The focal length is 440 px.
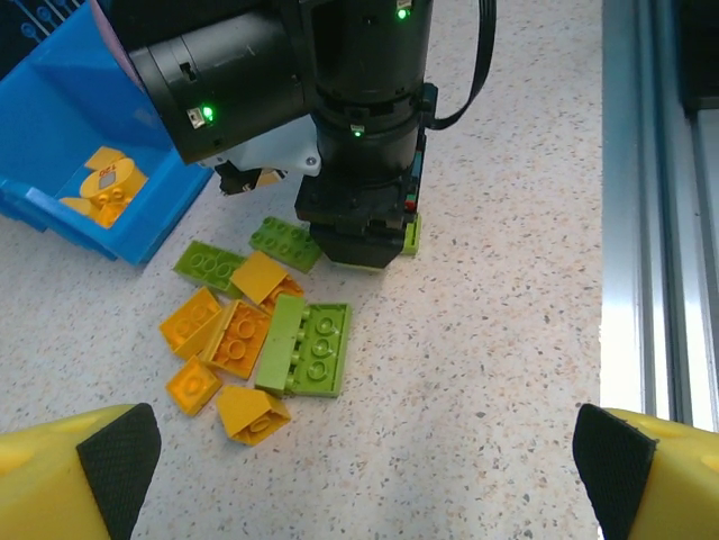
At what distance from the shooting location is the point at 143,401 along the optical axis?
33.2 centimetres

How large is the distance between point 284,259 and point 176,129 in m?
0.197

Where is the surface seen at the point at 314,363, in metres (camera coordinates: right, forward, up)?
(-0.030, 0.292, -0.063)

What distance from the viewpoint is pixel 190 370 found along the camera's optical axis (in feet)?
1.038

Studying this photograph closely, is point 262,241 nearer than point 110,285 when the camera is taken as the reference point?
Yes

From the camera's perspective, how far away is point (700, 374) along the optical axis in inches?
9.20

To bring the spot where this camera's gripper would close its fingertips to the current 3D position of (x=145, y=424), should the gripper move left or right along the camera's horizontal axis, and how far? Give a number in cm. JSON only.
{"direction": "left", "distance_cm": 4.5}

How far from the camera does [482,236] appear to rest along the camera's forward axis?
0.318m

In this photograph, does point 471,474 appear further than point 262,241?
No

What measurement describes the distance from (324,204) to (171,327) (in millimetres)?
173

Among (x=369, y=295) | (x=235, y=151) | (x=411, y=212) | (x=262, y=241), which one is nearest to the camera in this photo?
(x=235, y=151)

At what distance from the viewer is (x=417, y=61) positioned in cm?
18.8

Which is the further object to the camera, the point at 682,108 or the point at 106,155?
the point at 106,155

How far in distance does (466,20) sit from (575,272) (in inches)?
12.31

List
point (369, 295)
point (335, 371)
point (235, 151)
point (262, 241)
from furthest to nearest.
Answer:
point (262, 241)
point (369, 295)
point (335, 371)
point (235, 151)

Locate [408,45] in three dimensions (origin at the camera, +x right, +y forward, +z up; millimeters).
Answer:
(20, 178, 91)

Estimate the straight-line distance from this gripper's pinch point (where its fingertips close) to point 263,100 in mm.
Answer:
127

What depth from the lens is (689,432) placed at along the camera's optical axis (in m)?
0.076

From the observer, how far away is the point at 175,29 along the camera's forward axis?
0.472 ft

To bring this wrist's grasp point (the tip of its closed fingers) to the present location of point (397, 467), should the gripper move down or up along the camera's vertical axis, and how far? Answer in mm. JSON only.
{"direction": "down", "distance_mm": 82}

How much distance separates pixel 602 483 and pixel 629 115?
34.0 centimetres

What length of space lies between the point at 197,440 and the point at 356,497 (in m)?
0.122

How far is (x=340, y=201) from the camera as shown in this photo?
242 millimetres

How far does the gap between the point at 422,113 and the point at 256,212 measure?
21.3 cm

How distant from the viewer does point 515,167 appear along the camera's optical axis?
1.116ft

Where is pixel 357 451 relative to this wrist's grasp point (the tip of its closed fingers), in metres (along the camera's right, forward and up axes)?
(-0.002, 0.174, -0.077)

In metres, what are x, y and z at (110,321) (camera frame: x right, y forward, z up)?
(-0.221, 0.386, -0.046)
